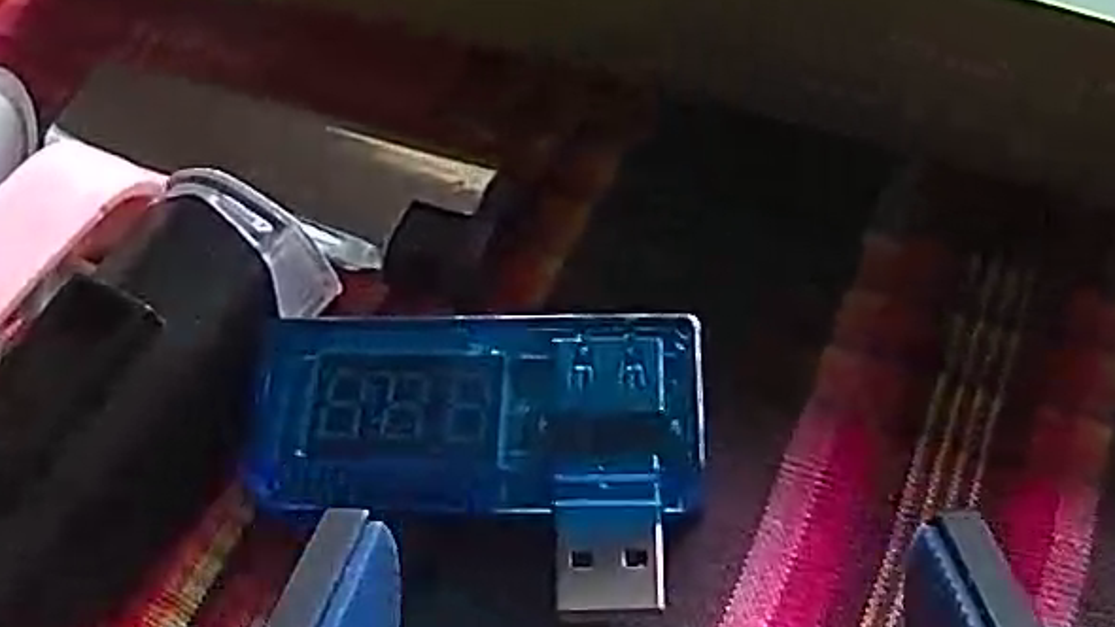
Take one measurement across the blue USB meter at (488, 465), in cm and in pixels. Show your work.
Real span ≈ 5.2 cm
Opposite edges: (246, 465), (702, 465)
Apparent span = 702 − 246 = 456 px
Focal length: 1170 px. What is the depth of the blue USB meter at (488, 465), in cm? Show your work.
Depth = focal length × real span / apparent span = 1170 × 5.2 / 456 = 13.3 cm
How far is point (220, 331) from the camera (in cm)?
13.2
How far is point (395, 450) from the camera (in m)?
0.127
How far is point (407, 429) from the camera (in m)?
0.128
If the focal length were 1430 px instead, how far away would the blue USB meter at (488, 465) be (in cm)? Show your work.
Depth = focal length × real span / apparent span = 1430 × 5.2 / 456 = 16.3 cm
